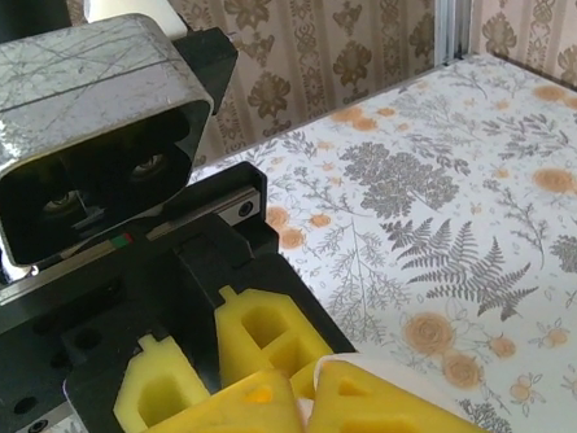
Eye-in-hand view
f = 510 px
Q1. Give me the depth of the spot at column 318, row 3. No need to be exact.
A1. Looks like 69 centimetres.

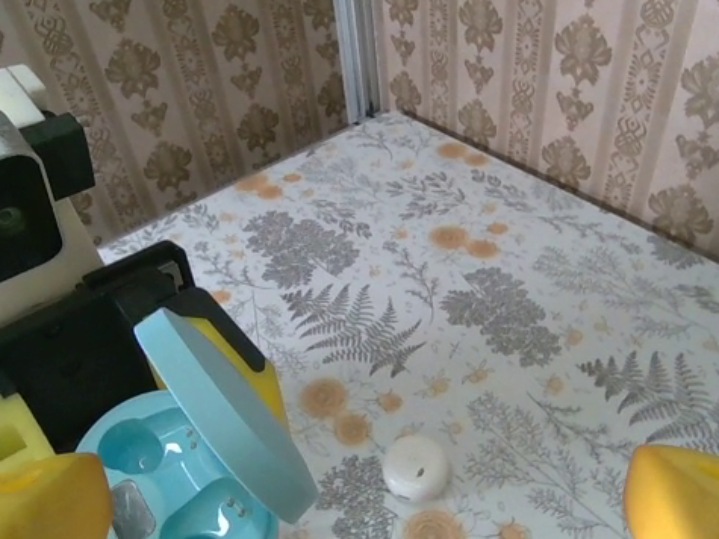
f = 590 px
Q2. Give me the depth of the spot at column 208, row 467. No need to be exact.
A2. Looks like 14 centimetres.

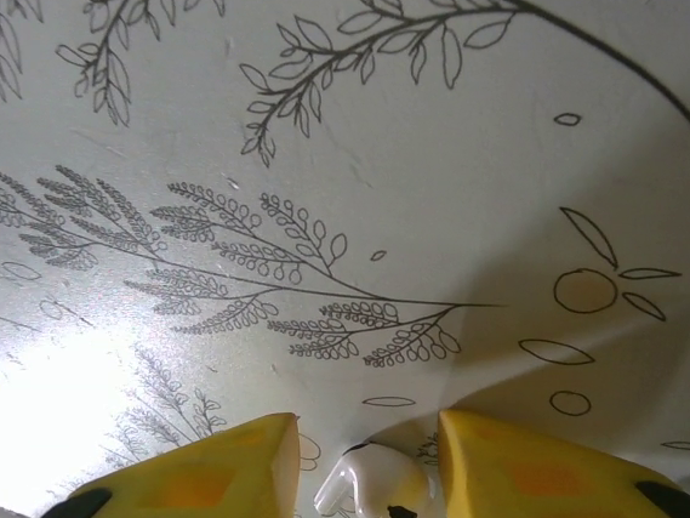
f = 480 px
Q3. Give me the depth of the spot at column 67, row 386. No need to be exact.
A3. Looks like 13 centimetres.

